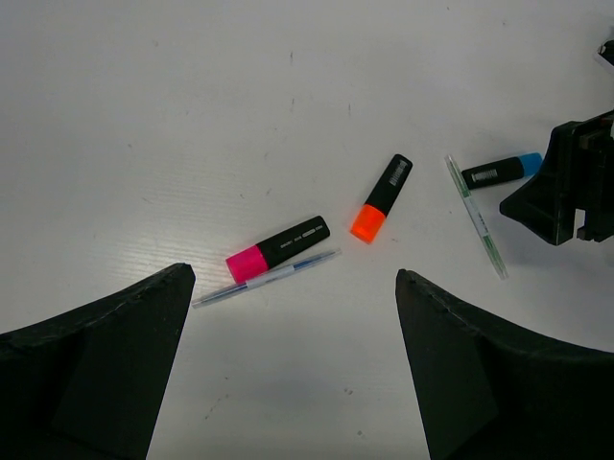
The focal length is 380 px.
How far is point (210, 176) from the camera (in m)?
0.372
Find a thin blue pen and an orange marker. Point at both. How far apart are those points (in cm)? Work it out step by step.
Thin blue pen: at (291, 268), depth ≈ 36.9 cm
Orange marker: at (378, 205), depth ≈ 38.8 cm
Gap in the image plane ≈ 10.9 cm
Depth gap = 38.8 − 36.9 = 1.9 cm
Distance = √(gap in the image plane² + depth gap²) = √(10.9² + 1.9²) = 11.1 cm
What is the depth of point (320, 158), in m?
0.400
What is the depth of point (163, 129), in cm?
37.0
